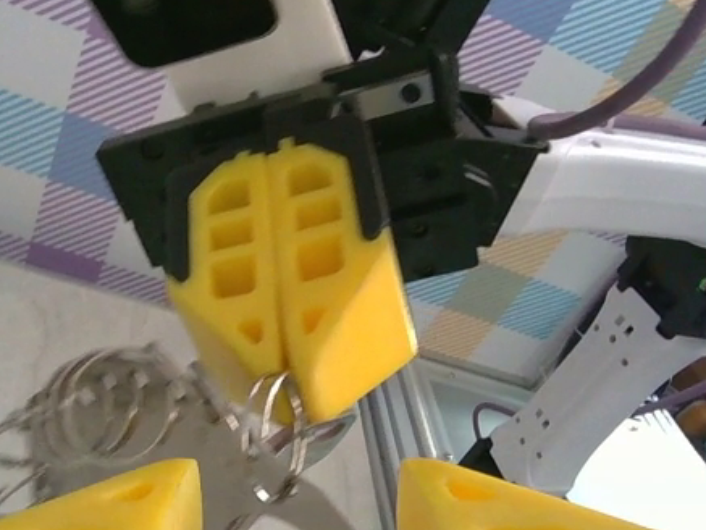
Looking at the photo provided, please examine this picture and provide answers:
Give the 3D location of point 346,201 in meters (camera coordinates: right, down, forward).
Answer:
(-0.002, -0.014, 0.140)

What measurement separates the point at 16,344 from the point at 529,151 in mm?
513

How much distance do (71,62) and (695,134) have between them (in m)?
0.547

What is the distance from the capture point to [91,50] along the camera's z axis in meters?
0.607

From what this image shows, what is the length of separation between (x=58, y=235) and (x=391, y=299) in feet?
2.257

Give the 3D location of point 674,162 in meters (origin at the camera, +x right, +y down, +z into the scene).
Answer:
(0.163, -0.052, 0.336)

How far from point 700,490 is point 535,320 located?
35.1 centimetres

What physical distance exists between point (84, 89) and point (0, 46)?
0.287ft

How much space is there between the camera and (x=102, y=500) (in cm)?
7.5

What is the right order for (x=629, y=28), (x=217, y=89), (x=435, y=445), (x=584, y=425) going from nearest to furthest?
(x=217, y=89), (x=584, y=425), (x=629, y=28), (x=435, y=445)

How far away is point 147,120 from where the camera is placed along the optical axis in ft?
2.161

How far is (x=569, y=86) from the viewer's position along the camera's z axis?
2.334ft

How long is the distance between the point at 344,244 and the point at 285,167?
0.093 feet

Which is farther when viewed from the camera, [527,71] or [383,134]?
[527,71]

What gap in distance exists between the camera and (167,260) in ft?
0.462

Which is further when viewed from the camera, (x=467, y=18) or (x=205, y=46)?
(x=467, y=18)

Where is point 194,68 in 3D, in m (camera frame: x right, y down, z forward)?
(-0.044, -0.054, 0.171)

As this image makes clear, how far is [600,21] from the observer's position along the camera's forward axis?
672mm

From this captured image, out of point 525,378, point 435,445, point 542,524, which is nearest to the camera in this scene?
point 542,524

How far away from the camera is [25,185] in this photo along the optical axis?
678 millimetres

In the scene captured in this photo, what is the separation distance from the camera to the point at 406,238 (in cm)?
19.3

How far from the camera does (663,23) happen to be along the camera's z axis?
2.245ft

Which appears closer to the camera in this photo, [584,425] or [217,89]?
[217,89]
